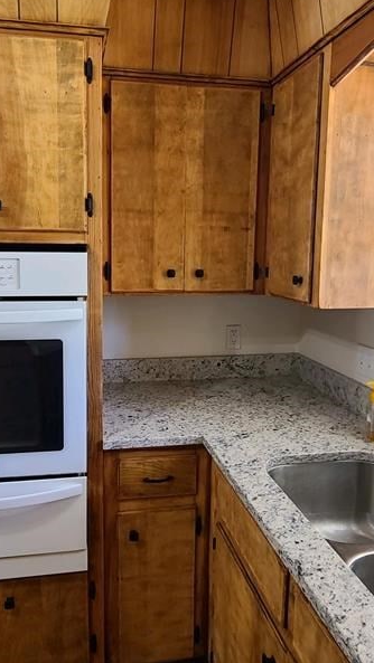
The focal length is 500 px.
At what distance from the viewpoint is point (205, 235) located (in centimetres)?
195

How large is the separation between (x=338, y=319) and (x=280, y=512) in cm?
108

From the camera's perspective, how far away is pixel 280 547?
1113 millimetres

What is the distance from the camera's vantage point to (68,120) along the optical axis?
1409mm

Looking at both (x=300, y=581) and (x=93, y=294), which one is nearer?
(x=300, y=581)

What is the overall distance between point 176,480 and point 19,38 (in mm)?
1435

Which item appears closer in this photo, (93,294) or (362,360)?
(93,294)

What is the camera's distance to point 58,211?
1444 mm

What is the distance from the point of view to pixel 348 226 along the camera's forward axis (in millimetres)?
1644

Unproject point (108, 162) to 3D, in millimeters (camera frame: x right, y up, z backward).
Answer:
(-294, 626, -1811)

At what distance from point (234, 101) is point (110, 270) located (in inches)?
31.3

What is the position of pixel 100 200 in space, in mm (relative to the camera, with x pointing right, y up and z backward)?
(-262, 394, -1472)

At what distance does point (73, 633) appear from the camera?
169 centimetres

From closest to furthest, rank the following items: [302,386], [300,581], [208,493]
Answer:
1. [300,581]
2. [208,493]
3. [302,386]

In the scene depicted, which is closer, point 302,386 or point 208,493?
point 208,493

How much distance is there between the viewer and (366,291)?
1692mm

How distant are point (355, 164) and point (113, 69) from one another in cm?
90

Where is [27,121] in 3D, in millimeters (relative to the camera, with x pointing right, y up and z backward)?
(-459, 605, -1384)

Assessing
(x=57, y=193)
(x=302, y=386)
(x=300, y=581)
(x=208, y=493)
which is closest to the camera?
(x=300, y=581)

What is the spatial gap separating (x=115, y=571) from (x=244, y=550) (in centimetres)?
55

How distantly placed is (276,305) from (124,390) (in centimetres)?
81

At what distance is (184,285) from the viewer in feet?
6.42

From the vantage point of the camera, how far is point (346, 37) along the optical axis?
4.76 ft
